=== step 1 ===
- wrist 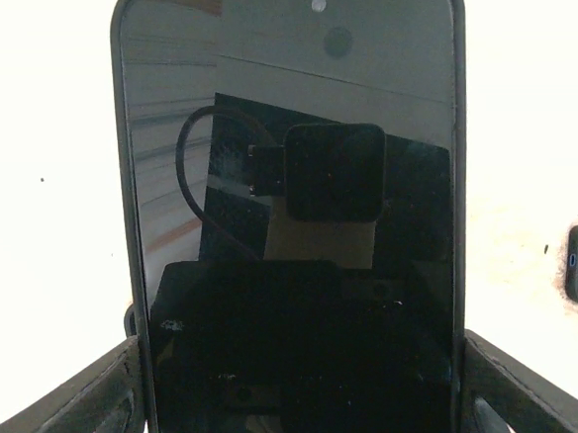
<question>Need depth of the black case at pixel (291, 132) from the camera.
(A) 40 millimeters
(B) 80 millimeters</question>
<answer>B</answer>
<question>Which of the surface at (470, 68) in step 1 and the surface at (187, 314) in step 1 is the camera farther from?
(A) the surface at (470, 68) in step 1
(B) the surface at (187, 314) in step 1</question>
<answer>A</answer>
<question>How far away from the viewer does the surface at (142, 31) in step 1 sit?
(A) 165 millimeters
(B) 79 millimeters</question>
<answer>B</answer>
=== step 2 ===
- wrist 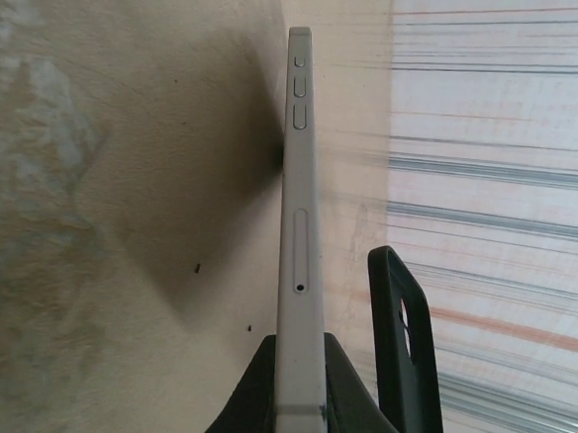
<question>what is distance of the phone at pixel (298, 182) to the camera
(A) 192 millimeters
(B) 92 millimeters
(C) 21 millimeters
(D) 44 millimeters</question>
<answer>B</answer>
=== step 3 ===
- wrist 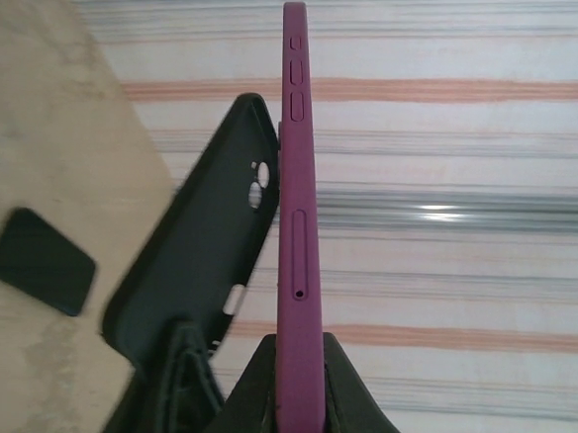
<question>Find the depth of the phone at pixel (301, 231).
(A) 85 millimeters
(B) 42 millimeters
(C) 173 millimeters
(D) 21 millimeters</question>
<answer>A</answer>
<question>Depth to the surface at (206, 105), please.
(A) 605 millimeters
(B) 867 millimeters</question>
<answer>A</answer>
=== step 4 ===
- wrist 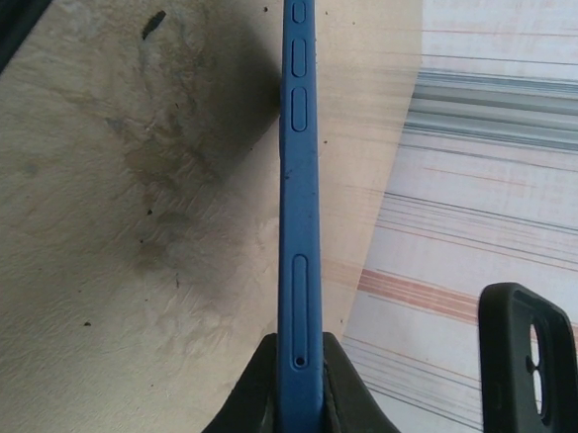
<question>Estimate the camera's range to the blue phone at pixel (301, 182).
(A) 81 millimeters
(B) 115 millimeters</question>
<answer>A</answer>
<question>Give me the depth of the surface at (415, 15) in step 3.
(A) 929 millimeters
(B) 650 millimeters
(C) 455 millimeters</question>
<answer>C</answer>
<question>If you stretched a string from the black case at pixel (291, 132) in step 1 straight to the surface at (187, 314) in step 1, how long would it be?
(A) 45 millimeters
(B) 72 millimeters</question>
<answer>A</answer>
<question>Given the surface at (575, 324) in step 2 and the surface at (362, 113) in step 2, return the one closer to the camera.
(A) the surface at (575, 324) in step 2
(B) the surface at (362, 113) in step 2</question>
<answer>B</answer>
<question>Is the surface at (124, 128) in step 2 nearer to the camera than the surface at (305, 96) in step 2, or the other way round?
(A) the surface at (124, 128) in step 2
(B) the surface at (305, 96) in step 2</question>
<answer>A</answer>
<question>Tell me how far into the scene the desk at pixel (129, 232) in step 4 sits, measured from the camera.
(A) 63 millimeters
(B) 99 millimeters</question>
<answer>B</answer>
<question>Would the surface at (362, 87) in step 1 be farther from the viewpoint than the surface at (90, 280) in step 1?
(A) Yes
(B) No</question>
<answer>B</answer>
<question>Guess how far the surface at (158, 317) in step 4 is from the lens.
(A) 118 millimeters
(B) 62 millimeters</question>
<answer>A</answer>
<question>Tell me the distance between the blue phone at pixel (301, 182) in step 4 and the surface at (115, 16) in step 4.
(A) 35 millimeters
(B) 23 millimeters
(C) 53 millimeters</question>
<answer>C</answer>
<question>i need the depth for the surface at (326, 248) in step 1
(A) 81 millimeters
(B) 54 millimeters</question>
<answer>A</answer>
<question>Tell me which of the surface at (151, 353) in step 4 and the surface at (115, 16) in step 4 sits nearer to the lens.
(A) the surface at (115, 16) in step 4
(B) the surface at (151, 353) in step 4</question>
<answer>A</answer>
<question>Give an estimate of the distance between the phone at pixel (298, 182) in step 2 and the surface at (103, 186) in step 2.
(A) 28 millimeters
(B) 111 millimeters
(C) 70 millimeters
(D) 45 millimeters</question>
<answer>D</answer>
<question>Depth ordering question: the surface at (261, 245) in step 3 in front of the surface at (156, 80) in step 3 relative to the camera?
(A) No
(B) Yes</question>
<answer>B</answer>
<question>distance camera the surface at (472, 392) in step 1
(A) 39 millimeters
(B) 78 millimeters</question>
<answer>B</answer>
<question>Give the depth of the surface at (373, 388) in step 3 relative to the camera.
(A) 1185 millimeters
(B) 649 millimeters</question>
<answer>B</answer>
